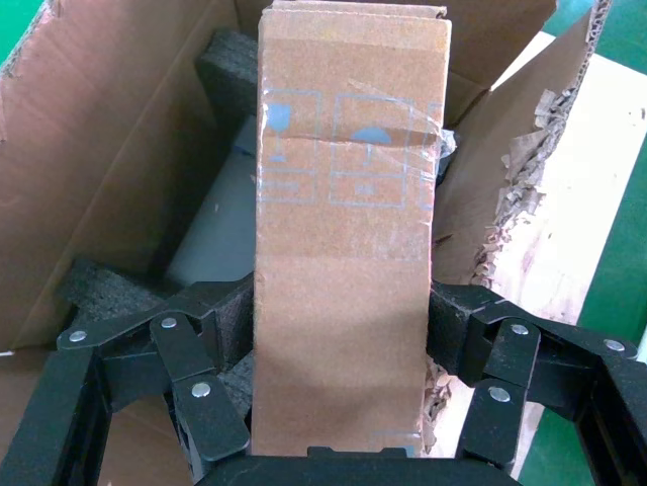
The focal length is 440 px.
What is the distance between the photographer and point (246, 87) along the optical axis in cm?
41.6

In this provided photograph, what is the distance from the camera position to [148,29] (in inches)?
13.22

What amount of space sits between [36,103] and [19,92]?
0.015 meters

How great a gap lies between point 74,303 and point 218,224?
16.7 centimetres

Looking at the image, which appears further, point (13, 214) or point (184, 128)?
point (184, 128)

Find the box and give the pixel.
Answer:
[345,233]

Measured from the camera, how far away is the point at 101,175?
36.0cm

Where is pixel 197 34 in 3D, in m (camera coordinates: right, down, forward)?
(-0.116, -0.190, 0.401)

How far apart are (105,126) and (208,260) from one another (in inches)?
7.11

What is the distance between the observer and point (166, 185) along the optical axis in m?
0.459

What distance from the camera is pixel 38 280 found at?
1.120ft

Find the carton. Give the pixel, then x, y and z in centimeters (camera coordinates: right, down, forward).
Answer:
[79,161], at (-18.6, -6.2, 32.8)

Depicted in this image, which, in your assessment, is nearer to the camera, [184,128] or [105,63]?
[105,63]

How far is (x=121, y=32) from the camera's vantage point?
311 mm

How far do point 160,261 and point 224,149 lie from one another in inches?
5.72

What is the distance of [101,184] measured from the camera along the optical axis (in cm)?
36.5

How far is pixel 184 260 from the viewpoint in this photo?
0.474m

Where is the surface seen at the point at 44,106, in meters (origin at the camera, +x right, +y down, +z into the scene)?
(-0.178, -0.087, 0.275)
